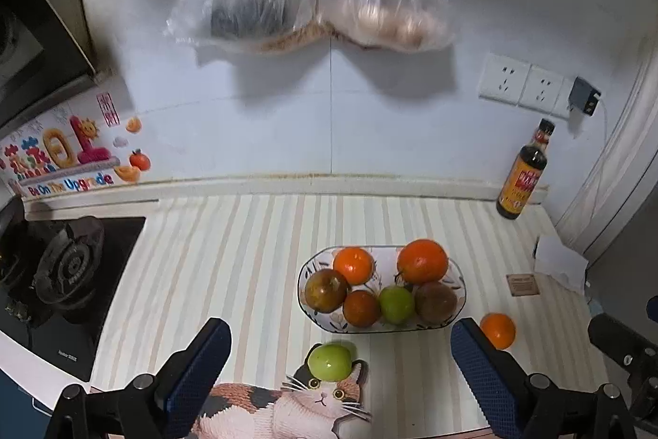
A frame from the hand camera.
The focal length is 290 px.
breadth of the loose green apple: 63 mm
the dark sauce bottle at (524,181) / the loose green apple at (330,362) distance: 502 mm
